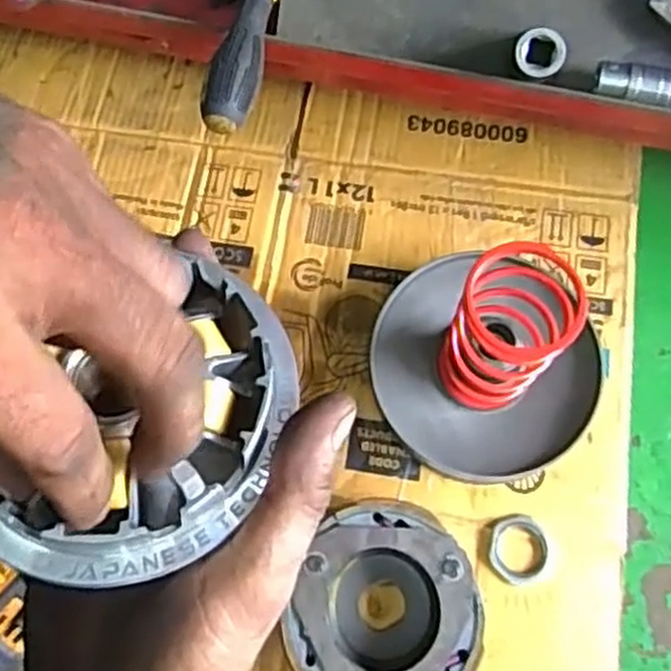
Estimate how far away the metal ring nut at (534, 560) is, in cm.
48.2
